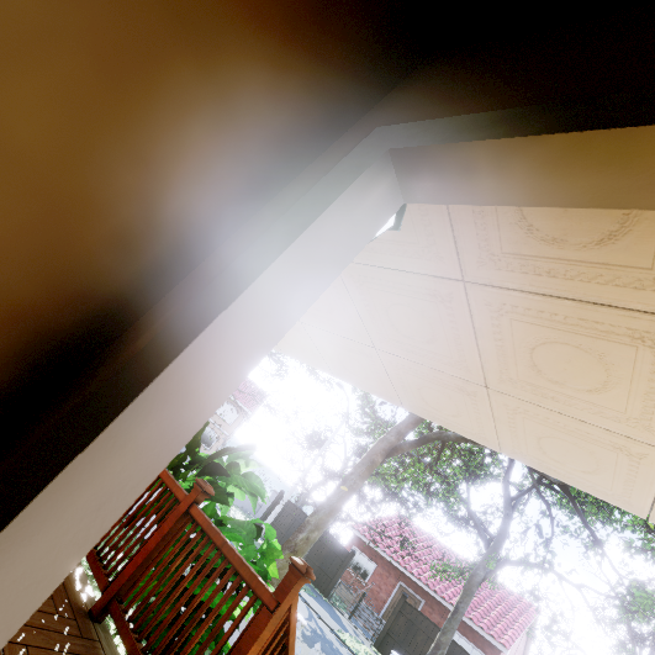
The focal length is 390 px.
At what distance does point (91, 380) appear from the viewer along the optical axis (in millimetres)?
783

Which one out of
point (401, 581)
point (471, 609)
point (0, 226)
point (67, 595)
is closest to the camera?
point (0, 226)

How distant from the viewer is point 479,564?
16.0 m

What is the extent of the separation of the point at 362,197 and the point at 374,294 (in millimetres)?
1911

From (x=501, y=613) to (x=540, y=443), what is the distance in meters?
25.8

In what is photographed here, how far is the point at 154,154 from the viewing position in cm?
83

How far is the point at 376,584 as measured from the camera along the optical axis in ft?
78.5

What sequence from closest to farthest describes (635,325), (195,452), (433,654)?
(635,325), (195,452), (433,654)

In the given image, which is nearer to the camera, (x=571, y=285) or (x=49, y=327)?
(x=49, y=327)

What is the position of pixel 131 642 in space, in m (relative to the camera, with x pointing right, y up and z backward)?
(-1.22, -1.95, -2.37)

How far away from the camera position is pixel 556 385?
2.31 m

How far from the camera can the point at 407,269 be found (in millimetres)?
2389

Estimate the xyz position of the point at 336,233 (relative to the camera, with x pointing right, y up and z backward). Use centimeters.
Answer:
(2, 21, -90)

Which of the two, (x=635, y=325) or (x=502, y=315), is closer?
(x=635, y=325)

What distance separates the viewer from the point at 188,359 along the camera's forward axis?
713 millimetres

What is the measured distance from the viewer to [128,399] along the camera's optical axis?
2.19 feet

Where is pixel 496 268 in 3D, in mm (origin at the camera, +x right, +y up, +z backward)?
(819, 288, -1955)

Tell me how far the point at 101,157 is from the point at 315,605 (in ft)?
65.0

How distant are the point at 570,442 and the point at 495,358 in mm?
813

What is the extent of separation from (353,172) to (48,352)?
767 mm

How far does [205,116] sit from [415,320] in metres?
2.09

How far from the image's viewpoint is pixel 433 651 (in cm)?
1440
